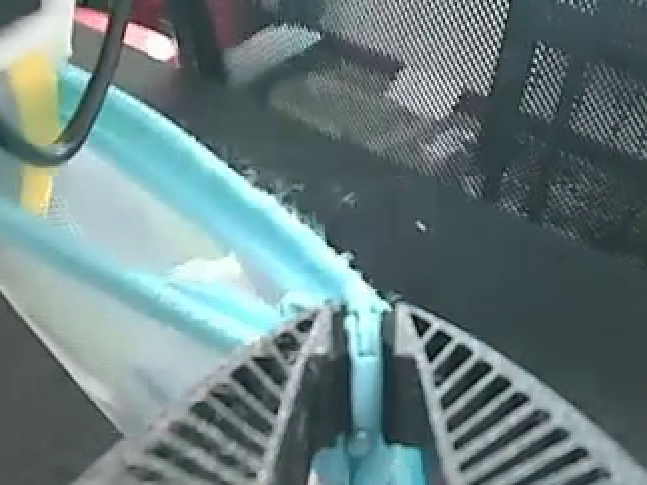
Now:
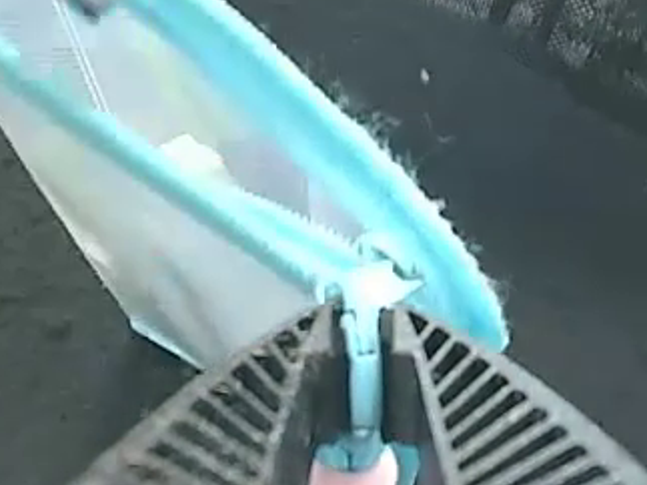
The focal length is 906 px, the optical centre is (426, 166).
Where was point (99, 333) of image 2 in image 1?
hidden
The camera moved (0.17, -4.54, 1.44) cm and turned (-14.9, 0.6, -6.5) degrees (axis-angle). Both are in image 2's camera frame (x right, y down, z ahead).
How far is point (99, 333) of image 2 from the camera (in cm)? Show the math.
In image 1: hidden, so can't triangulate
Estimated depth ≈ 32.6 cm
